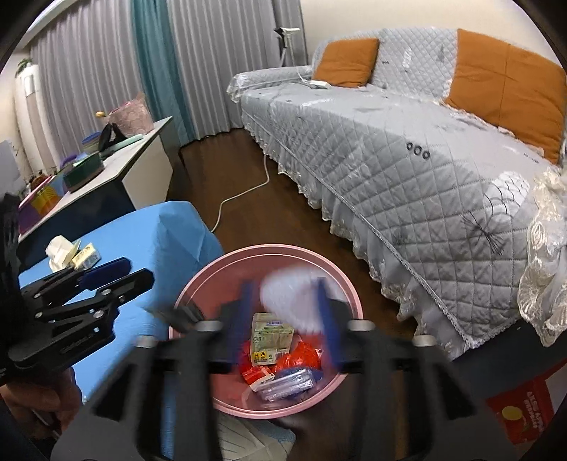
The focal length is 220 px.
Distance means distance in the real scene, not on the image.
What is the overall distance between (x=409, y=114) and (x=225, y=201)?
0.847m

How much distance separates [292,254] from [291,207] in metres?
0.579

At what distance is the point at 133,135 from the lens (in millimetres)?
738

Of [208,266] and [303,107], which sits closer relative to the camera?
[208,266]

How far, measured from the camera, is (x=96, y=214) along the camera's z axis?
387 mm

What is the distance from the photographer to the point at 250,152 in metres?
1.467

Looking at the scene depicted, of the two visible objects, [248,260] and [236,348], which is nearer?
[236,348]

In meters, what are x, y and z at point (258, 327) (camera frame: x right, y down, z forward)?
(-0.052, 0.193, 0.412)

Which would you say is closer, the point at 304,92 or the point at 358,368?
the point at 358,368

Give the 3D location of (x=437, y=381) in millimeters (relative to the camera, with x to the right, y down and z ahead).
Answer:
(50, 48, 45)

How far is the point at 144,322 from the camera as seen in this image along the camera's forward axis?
21.5cm

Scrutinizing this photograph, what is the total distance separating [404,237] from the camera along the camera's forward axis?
360 millimetres

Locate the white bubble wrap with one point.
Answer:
(293,298)

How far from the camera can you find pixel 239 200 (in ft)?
3.244

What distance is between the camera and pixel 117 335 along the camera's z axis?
19.8 cm

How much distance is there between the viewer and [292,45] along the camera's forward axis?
5.167 ft

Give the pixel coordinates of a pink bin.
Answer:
(350, 298)

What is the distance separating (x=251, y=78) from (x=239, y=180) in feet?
3.078

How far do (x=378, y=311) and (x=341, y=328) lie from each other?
50.9 centimetres
